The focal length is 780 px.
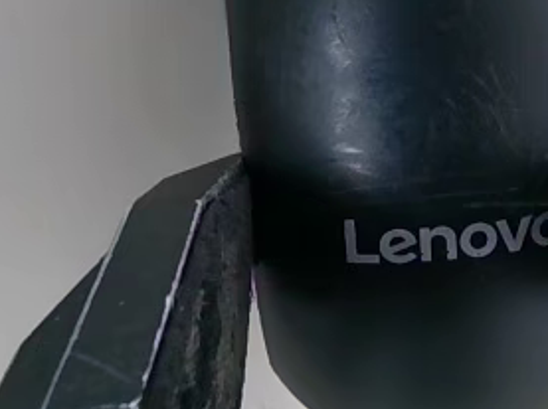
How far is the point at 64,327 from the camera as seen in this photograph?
0.217ft

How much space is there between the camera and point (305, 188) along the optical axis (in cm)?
9.2

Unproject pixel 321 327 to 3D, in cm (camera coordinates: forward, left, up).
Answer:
(9.6, -0.6, -1.5)

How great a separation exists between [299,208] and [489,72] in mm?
27

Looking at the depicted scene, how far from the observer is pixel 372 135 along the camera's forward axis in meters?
0.09

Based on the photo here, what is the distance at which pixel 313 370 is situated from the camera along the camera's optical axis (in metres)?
0.10

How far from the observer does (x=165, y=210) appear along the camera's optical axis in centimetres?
7.9

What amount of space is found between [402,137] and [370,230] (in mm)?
11

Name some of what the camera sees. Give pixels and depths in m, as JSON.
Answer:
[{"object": "mouse cover", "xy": [418, 12], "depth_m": 0.087}]

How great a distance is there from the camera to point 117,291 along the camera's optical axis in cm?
6.8

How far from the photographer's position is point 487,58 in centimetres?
8.6

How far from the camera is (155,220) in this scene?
7.7 centimetres

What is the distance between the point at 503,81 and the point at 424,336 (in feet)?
0.10

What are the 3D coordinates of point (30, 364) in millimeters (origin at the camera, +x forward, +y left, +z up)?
(64, 19, -12)
